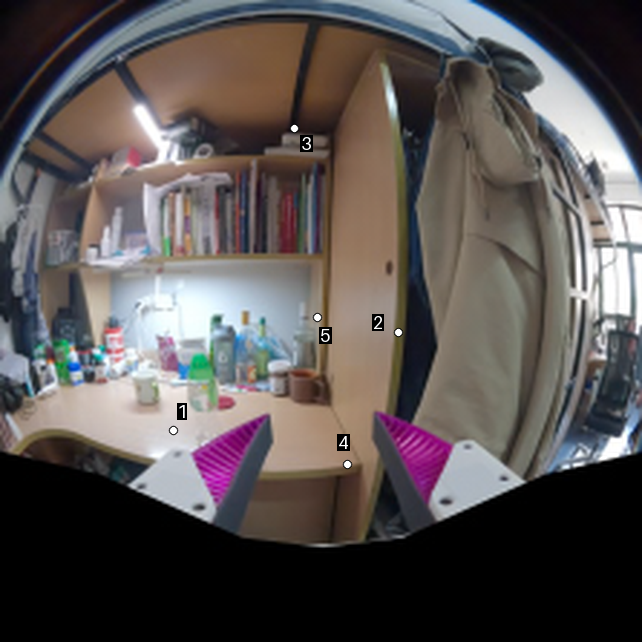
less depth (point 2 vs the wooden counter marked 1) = point 2
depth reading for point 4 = 47.6 cm
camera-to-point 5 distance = 87.1 cm
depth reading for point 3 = 72.5 cm
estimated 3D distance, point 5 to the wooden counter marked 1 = 58.6 cm
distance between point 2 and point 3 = 84.2 cm
